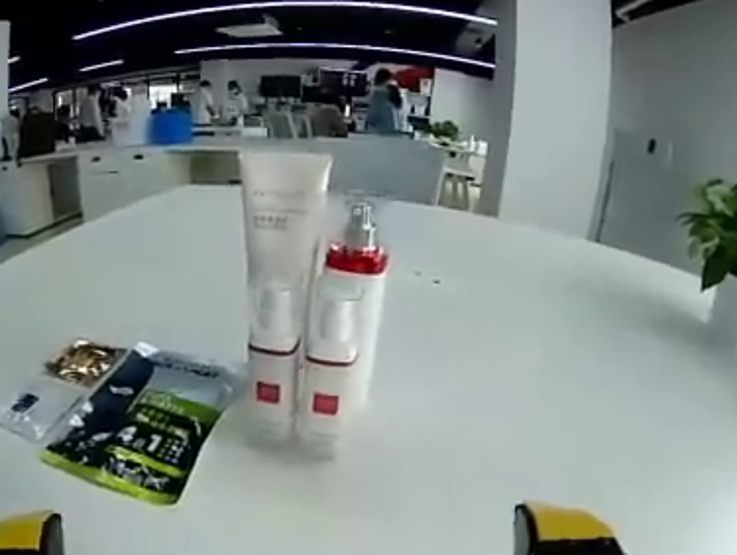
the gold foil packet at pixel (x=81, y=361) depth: 311 mm
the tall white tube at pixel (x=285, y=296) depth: 227 mm
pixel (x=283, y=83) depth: 4969 mm
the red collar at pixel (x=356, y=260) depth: 257 mm
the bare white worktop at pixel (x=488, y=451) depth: 284 mm
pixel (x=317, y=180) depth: 256 mm
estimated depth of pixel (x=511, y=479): 259 mm
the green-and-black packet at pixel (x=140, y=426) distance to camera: 250 mm
